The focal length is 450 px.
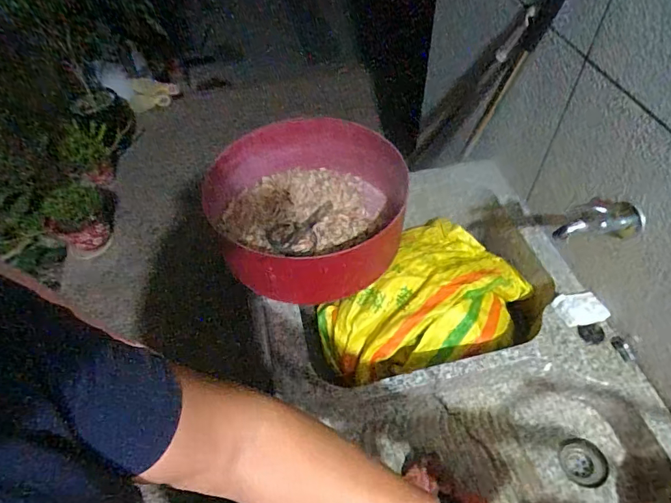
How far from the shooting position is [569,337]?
0.694m

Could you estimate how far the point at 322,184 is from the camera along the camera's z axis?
89.6 centimetres

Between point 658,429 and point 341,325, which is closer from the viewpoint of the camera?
point 658,429

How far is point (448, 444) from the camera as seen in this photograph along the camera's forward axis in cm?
66.4

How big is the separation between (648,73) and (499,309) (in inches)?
16.57

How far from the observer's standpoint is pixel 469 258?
83.4cm

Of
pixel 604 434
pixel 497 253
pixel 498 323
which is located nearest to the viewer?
pixel 604 434

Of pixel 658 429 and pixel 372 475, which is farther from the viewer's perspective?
pixel 658 429

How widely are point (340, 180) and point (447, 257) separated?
26.2 cm

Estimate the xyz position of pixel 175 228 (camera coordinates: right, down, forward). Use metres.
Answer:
(-0.261, -0.038, 0.727)

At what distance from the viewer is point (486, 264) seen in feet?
2.748

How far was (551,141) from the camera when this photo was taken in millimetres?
784

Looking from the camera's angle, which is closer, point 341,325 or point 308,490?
point 308,490

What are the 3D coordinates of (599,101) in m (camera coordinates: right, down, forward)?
(0.385, -0.218, 0.650)

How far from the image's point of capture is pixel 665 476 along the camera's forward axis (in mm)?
625

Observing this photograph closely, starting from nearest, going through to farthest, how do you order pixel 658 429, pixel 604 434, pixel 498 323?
pixel 658 429, pixel 604 434, pixel 498 323

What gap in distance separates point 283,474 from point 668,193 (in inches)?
22.36

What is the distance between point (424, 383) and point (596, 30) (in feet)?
1.865

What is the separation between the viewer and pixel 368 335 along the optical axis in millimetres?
787

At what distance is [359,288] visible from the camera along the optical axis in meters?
0.753

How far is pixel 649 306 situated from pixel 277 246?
56.5cm

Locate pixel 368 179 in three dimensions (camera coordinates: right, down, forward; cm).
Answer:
(6.6, -14.5, 90.0)

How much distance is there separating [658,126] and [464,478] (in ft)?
1.765
